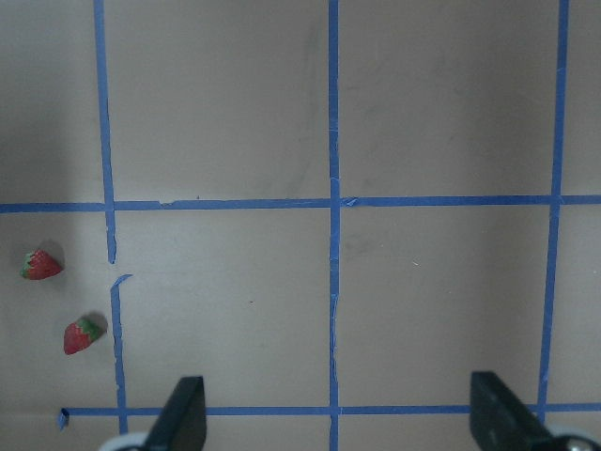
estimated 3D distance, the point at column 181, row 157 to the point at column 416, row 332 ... 12.6 inches
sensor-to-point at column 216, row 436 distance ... 19.7 inches
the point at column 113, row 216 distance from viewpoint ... 18.6 inches
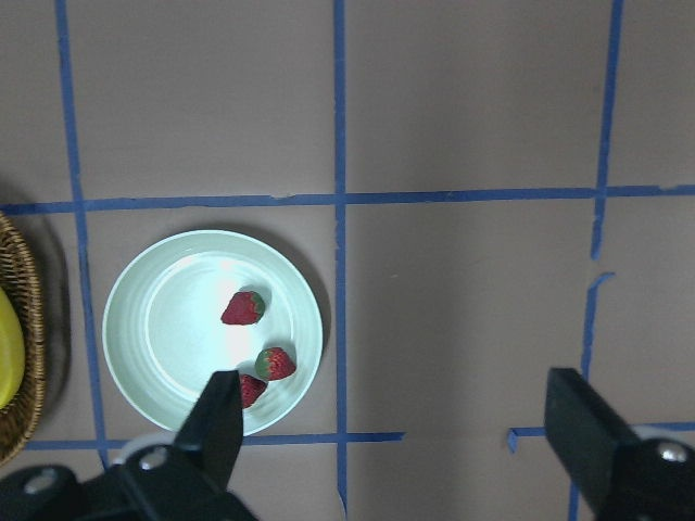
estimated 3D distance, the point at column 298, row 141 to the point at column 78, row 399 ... 12.9 inches
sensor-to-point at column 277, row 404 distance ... 18.9 inches
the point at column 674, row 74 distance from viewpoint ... 17.5 inches
